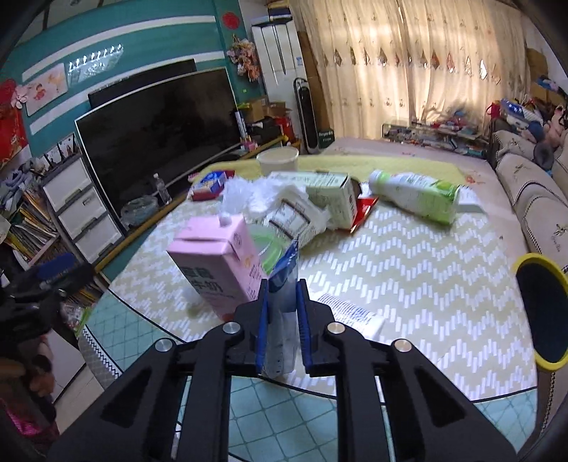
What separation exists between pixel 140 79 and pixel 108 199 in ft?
3.204

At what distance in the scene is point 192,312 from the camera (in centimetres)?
23.1

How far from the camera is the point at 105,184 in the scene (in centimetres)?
111.9

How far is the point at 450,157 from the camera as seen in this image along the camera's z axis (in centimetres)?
153.8

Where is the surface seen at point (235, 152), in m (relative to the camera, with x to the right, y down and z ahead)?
(-0.431, -0.743, 1.901)

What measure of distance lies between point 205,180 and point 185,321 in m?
0.337

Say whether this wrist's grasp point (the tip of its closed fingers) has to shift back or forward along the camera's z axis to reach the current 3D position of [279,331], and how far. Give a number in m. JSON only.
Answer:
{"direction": "back", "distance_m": 0.019}

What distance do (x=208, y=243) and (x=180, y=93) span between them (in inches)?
73.38

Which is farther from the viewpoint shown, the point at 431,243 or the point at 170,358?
the point at 431,243

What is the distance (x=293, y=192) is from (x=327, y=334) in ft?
0.583

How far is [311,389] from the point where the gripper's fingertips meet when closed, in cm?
9.9

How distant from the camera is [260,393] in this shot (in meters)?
0.150

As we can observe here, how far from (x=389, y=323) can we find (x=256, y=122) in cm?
215.9

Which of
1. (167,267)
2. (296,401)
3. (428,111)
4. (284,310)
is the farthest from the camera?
(428,111)

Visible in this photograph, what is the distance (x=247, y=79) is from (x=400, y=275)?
2.624 meters

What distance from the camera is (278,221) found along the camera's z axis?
0.762 ft

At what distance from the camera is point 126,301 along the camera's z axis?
0.259 m

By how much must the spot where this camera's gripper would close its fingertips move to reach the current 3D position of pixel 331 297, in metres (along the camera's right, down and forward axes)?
(0.039, 0.016, 0.040)

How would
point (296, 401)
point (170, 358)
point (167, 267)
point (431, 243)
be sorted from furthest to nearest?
point (167, 267) → point (431, 243) → point (296, 401) → point (170, 358)

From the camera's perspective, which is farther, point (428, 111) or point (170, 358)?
point (428, 111)

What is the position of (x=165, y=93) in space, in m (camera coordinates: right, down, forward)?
(-0.911, -1.083, 1.274)

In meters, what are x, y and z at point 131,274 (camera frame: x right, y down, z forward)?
(-0.260, 0.072, 0.306)

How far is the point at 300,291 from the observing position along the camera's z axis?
0.105 metres

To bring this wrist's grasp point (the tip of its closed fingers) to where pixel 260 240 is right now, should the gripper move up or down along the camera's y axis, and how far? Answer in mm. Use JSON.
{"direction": "up", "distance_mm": 29}

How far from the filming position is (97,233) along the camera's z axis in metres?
0.986

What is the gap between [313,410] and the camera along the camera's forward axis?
0.131m

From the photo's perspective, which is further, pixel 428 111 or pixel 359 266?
pixel 428 111
